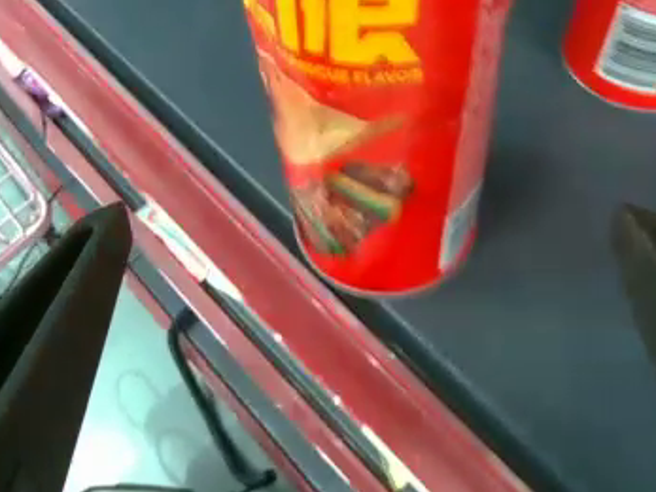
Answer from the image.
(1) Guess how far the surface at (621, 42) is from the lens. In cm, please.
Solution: It's about 23.0 cm away.
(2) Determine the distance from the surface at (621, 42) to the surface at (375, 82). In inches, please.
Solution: Somewhere around 5.9 in.
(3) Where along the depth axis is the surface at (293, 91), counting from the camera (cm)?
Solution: The camera is 13.7 cm from the surface at (293, 91).
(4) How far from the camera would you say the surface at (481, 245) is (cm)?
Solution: The surface at (481, 245) sits about 22.5 cm away.
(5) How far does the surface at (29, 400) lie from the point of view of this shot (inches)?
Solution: Roughly 3.2 in from the viewpoint.
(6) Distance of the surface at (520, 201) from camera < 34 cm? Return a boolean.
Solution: True
